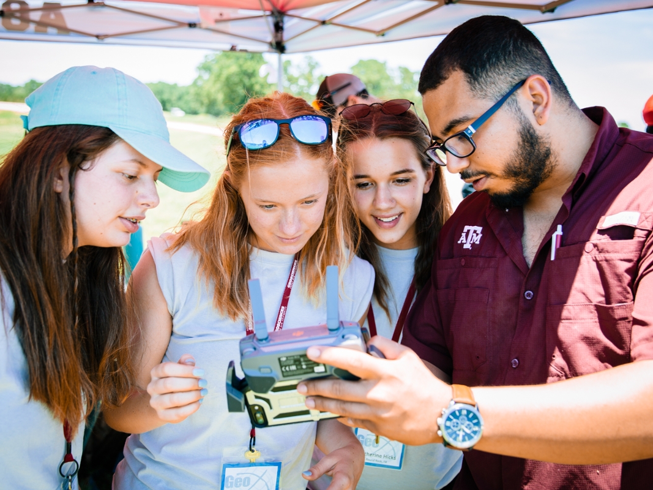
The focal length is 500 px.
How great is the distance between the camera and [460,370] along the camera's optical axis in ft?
6.65

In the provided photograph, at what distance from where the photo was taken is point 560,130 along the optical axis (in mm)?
2063

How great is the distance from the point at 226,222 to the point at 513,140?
1.26 m

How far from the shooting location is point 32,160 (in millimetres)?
1496

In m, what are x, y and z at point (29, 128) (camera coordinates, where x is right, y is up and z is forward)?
(-0.94, 0.37, 1.58)

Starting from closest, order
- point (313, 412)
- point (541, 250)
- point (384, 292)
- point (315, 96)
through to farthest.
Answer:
1. point (313, 412)
2. point (541, 250)
3. point (384, 292)
4. point (315, 96)

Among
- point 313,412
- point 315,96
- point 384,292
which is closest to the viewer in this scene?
point 313,412

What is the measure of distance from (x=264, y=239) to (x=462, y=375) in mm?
986

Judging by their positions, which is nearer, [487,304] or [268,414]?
[268,414]

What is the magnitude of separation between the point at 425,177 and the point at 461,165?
0.59m

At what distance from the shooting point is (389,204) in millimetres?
2512

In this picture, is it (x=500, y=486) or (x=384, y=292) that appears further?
(x=384, y=292)

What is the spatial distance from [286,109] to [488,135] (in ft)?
2.86

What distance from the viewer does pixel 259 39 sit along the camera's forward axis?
5.38 metres

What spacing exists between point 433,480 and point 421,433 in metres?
1.22

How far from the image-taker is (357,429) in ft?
7.97

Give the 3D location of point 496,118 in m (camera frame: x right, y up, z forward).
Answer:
(0.70, 0.52, 2.06)

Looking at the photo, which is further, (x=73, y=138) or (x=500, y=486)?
(x=500, y=486)

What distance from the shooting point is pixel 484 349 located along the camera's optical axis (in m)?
1.94

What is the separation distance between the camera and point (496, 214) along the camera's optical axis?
2.14m

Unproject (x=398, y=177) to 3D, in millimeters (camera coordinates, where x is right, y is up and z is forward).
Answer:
(367, 347, 2559)

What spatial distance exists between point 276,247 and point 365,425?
890 millimetres

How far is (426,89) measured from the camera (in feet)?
7.42
